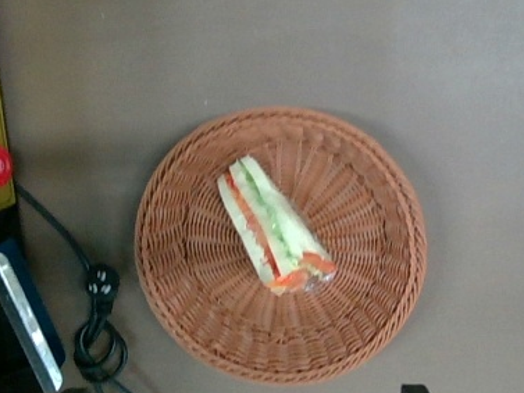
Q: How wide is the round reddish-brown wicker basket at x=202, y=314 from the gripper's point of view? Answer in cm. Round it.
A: 29 centimeters
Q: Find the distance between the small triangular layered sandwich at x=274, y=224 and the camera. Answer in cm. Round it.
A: 49 centimeters
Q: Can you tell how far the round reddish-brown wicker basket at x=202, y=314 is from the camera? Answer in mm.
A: 587 millimeters
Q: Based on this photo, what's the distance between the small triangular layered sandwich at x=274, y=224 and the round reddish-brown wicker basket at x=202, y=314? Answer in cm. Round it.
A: 17 centimeters
